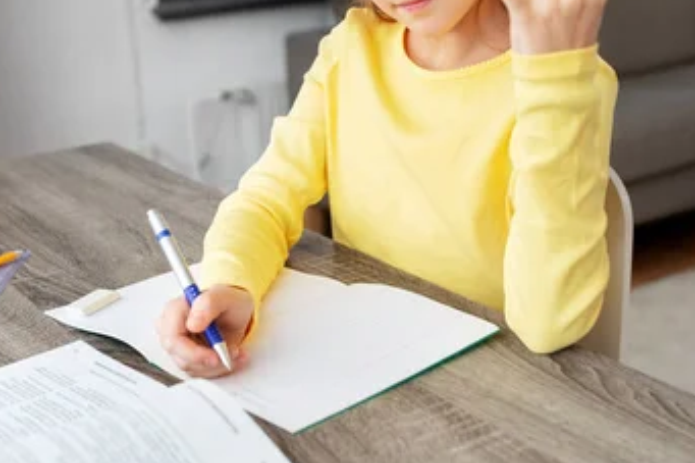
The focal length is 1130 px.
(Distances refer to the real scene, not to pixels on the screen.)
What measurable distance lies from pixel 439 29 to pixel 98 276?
0.40m

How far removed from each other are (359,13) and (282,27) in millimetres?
2206

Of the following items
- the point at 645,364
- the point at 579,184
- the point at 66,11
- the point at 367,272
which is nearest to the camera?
the point at 579,184

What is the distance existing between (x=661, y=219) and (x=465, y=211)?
82.6 inches

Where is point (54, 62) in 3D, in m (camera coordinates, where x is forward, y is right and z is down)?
(3.05, -0.80, -0.46)

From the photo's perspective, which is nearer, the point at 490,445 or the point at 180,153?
the point at 490,445

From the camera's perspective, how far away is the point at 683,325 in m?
2.48

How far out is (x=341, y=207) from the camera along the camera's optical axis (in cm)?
119

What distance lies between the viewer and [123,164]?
1491 millimetres

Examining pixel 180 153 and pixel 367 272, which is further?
pixel 180 153

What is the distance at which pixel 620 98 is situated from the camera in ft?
9.57

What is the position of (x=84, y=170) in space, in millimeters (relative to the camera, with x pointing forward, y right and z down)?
(1474, -346, -80)

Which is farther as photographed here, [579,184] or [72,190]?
[72,190]

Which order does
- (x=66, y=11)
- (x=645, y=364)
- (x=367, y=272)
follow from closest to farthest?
(x=367, y=272), (x=645, y=364), (x=66, y=11)

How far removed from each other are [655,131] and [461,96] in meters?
1.74

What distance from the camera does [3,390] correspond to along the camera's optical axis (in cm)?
81

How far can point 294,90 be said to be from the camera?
3.23 meters

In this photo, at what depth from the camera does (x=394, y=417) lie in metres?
0.76

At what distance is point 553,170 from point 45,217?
668 mm

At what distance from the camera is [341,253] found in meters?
1.11

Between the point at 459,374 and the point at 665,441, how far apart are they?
0.53 feet

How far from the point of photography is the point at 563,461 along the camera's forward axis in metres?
0.69

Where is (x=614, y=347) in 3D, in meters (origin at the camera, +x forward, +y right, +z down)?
(1.02, 0.24, 0.10)
